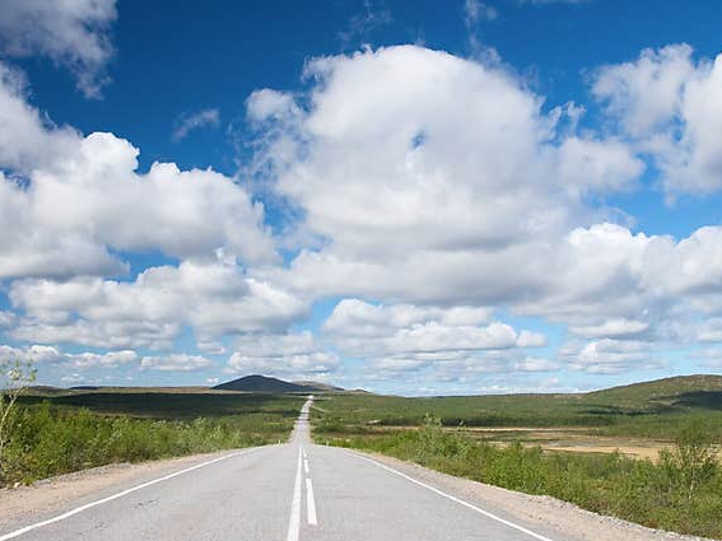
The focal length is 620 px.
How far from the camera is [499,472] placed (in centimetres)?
2640

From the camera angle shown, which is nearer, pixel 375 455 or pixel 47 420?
pixel 47 420

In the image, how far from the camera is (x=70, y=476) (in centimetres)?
2286

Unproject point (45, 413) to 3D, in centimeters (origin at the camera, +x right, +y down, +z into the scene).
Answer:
(-2178, 987, 4130)

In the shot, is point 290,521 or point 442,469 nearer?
point 290,521

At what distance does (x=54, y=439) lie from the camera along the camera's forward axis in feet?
93.9

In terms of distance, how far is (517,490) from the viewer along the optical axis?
23.9 meters

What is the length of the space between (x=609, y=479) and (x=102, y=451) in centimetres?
4268

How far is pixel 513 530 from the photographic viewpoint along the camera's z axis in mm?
11945

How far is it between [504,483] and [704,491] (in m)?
28.7

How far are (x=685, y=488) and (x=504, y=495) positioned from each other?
35.7 m

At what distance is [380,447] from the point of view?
58.8m

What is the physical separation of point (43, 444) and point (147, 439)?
402 inches

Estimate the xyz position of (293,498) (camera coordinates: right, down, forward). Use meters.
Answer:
(-1.66, 5.46, 14.86)

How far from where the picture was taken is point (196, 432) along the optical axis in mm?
57674

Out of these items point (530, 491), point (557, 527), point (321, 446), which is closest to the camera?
point (557, 527)

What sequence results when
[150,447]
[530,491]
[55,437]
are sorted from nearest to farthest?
[530,491] → [55,437] → [150,447]

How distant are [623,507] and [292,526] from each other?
518 inches

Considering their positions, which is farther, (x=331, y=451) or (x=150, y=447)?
(x=331, y=451)

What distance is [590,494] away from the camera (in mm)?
21433

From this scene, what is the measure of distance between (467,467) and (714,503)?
14.7 metres

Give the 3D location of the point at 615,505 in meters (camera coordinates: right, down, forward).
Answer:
(7.68, 7.20, 19.79)

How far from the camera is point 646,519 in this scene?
17.2m
